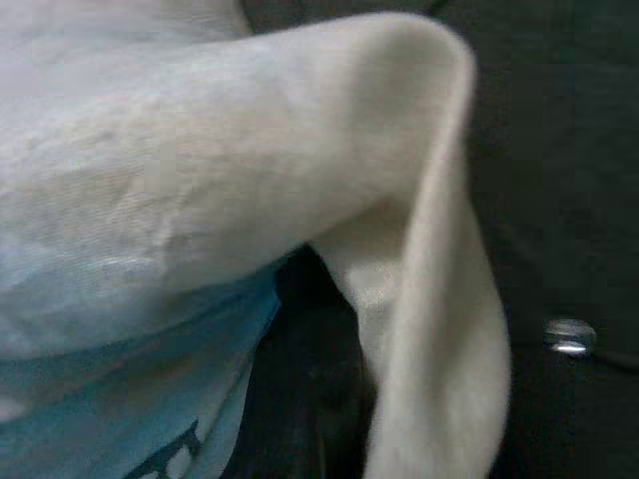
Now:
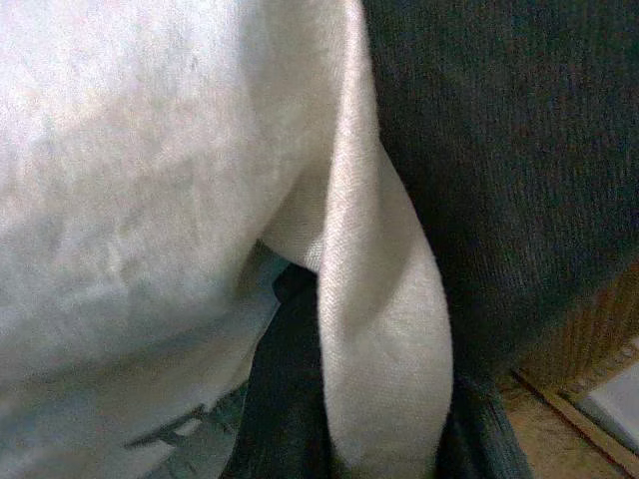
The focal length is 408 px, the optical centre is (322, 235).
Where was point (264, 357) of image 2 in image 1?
on the gripper
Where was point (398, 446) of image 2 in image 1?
out of view
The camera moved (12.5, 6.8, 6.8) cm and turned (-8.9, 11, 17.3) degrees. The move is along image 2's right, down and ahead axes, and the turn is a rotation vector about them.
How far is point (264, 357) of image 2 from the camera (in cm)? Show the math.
In image 1: it moves with the camera, so can't triangulate
Depth by eye ≈ 6.3 cm
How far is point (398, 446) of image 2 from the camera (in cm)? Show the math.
In image 1: out of view, so can't triangulate
Depth by eye ≈ 5.8 cm
